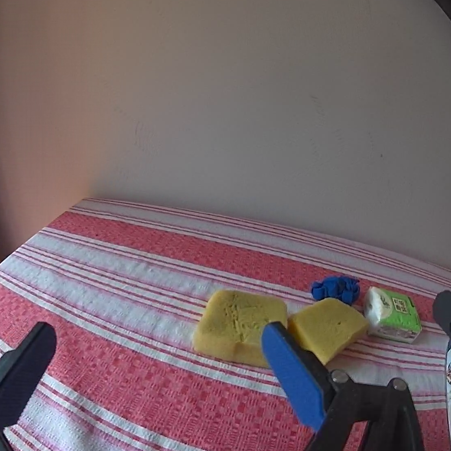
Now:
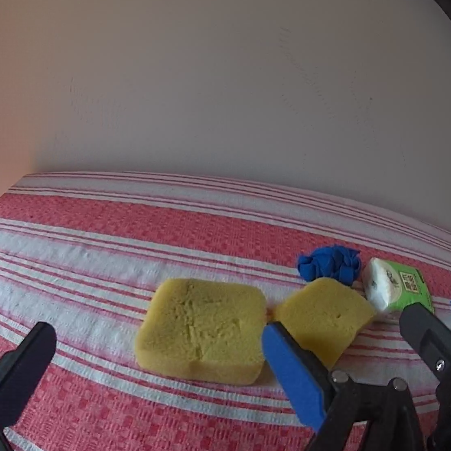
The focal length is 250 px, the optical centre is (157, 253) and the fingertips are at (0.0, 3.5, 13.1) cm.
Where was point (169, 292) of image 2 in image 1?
[220, 297]
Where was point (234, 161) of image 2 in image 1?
[266, 208]
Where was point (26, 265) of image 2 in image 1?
[97, 272]
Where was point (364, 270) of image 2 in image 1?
[364, 296]
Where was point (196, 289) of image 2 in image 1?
[239, 297]
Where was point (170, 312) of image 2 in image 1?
[221, 311]
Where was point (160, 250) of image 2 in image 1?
[209, 272]
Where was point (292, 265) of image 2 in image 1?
[307, 290]
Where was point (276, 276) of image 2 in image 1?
[295, 298]
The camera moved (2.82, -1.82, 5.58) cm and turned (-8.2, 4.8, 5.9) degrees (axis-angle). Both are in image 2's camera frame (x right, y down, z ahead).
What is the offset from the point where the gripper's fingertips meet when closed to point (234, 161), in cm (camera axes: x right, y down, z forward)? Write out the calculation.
Same point in image 1: (266, 208)
Lens distortion: too large to triangulate
Depth ≈ 27.1 cm
Right of the camera ≈ 9.1 cm
Down from the camera ≈ -10.8 cm
Offset = (right, down, depth) − fingertips = (9.1, -10.8, 27.1) − (0.0, 3.5, 13.1) = (9.1, -14.3, 14.0) cm
Would the fingertips close on that exact spot? no
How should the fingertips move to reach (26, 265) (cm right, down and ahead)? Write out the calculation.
Same point in image 1: (97, 272)
Lens distortion: too large to triangulate
Depth ≈ 19.0 cm
Right of the camera ≈ -11.0 cm
Down from the camera ≈ 1.0 cm
Offset = (right, down, depth) − fingertips = (-11.0, 1.0, 19.0) − (0.0, 3.5, 13.1) = (-11.0, -2.5, 5.9) cm
Would the fingertips close on that exact spot? no
